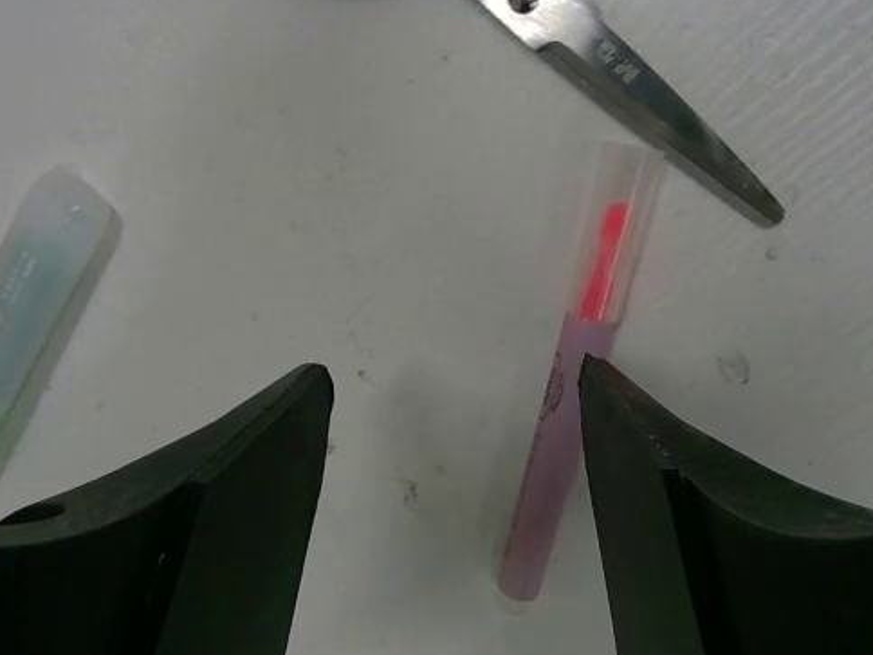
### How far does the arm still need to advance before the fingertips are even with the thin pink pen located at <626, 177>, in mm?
About 33 mm.

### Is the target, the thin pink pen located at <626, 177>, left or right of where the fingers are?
Right.

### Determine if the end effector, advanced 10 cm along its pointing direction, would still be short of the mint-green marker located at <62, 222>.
Nope.

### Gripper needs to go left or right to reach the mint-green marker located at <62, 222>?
Left.

